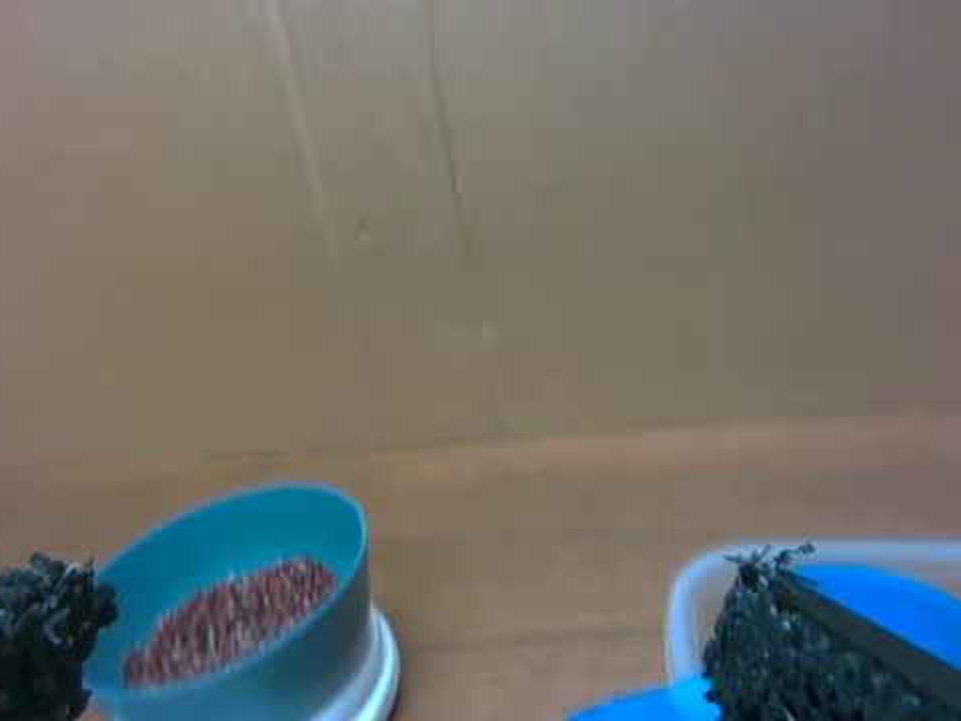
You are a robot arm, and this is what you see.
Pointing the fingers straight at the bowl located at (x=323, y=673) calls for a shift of 0.044 m left and 0.195 m down.
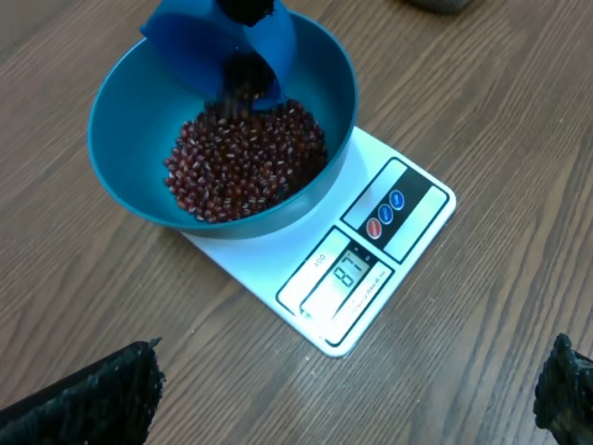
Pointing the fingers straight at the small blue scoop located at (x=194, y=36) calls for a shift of 0.107 m left and 0.067 m up.
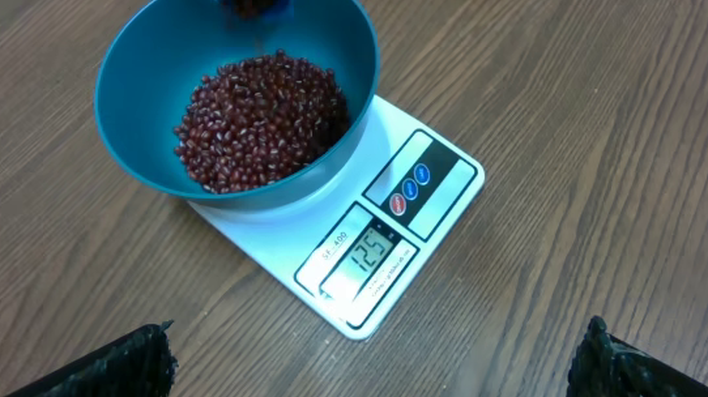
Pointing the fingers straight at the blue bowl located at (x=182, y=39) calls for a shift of 0.135 m left and 0.044 m up.
